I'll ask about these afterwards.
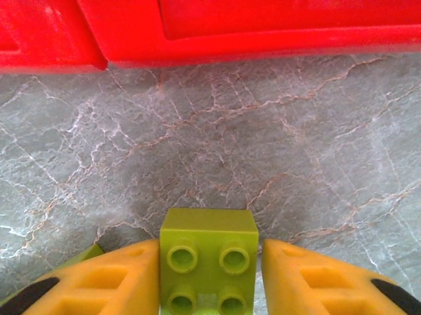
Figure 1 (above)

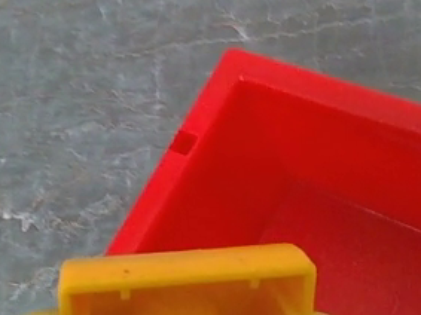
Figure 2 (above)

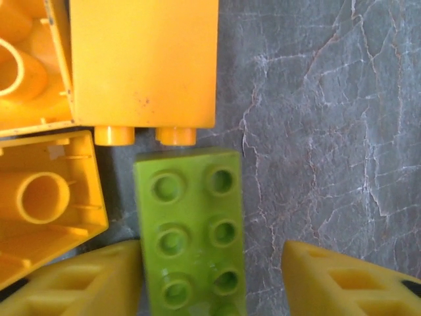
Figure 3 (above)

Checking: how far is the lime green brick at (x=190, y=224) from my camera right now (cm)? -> About 8 centimeters
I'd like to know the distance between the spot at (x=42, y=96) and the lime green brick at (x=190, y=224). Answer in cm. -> About 5 centimeters
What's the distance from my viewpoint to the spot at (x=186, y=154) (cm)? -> About 8 centimeters
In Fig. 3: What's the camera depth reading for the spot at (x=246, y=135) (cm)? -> About 10 centimeters
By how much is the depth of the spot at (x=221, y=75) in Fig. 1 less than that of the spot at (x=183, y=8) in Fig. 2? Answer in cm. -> 21 centimeters
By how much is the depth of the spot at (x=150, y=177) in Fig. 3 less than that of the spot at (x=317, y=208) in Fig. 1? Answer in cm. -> 3 centimeters
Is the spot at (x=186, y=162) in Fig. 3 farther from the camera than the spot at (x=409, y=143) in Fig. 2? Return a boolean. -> False
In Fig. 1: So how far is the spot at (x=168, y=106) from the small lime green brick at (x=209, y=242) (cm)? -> About 5 centimeters
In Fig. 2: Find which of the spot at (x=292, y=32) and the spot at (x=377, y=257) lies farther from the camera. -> The spot at (x=292, y=32)
